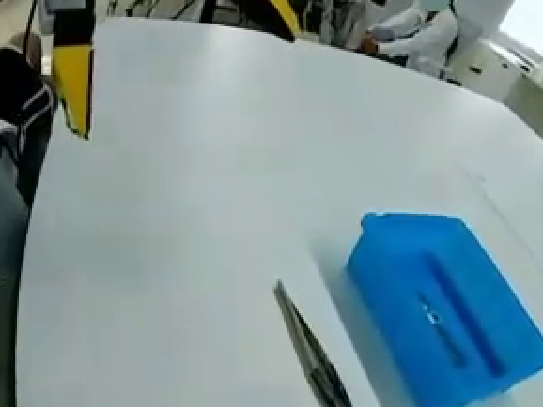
<question>What is the distance between the camera and point (419, 15)? I need it in metres. Just the number.</question>
<answer>2.183</answer>
<question>The container near (448, 310) — depth? I need it in metres. Just the number.</question>
<answer>0.322</answer>
<question>Between the tweezers near (316, 357) and point (241, 143), what's the distance? I need it in metres. Just the number.</question>
<answer>0.260</answer>
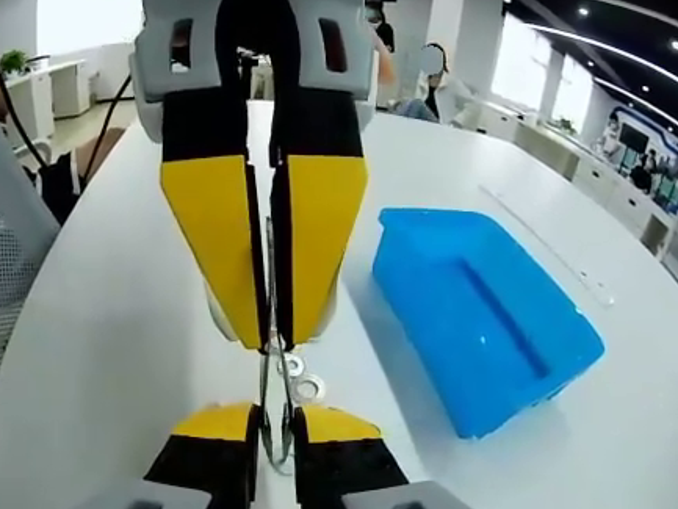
<question>What is the distance between the camera and the desk near (138, 345)? I need it in metres. Just the number.</question>
<answer>0.159</answer>
<question>Point (210, 387) — depth? I need it in metres. Just the number.</question>
<answer>0.153</answer>
<question>Between the desk near (138, 345) and the tweezers near (274, 398), what's the distance? I need it in metres. Just the number.</question>
<answer>0.085</answer>
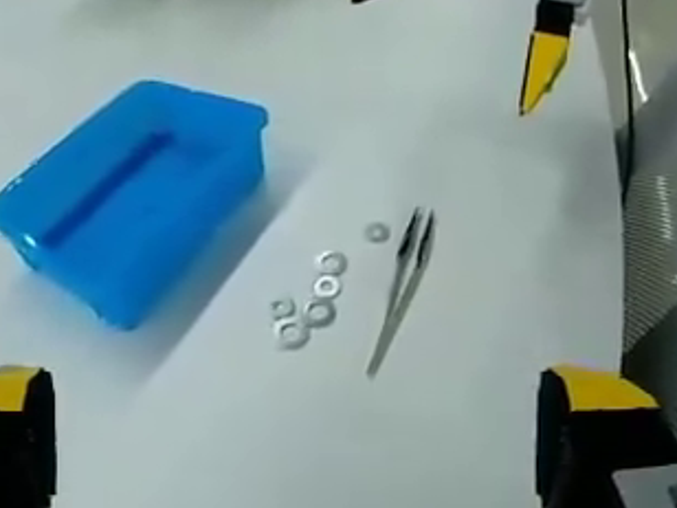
<question>What is the distance between the camera and point (326, 339)? I need it in metres. Just the number.</question>
<answer>0.247</answer>
<question>The blue plastic container near (132, 194) — depth? I need it in metres. Just the number.</question>
<answer>0.307</answer>
<question>Between point (473, 344) and the blue plastic container near (132, 194), what's the distance? I need it in metres. Just the number.</question>
<answer>0.247</answer>
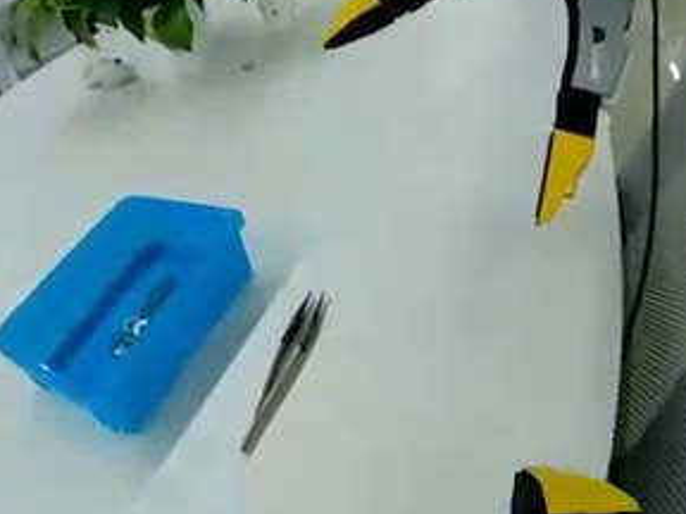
<question>What is the distance between the camera and the tweezers near (282, 367)? I need it in metres. Just the number.</question>
<answer>0.302</answer>
<question>The container near (129, 308) — depth? I need it in metres. Just the number.</question>
<answer>0.353</answer>
<question>Between the container near (129, 308) and point (325, 350), what's the distance? I need it in metres. Just the number.</question>
<answer>0.158</answer>
